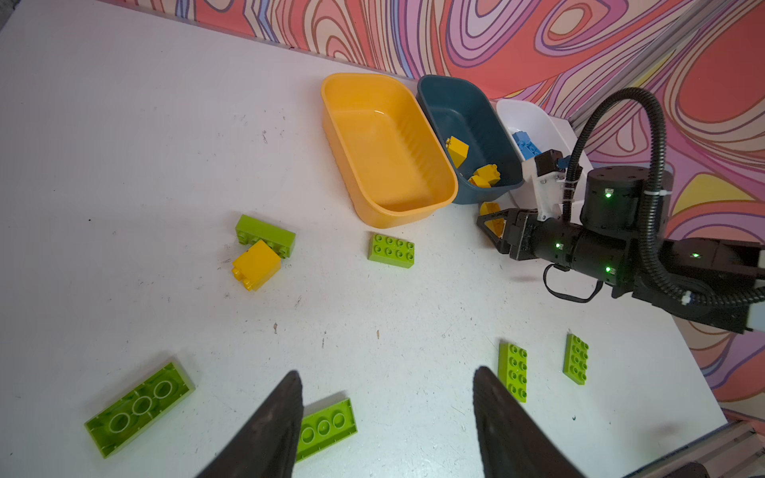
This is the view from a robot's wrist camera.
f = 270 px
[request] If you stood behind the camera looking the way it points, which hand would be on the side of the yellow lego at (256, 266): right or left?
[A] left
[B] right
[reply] [A] left
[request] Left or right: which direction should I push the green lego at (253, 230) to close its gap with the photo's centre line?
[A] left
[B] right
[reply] [B] right
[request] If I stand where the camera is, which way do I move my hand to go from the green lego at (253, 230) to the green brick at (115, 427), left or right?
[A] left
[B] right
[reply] [A] left
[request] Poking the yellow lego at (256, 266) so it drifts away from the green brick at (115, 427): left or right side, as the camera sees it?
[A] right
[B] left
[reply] [B] left
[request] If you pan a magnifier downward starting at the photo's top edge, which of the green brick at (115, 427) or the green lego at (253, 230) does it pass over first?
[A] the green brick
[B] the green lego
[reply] [B] the green lego
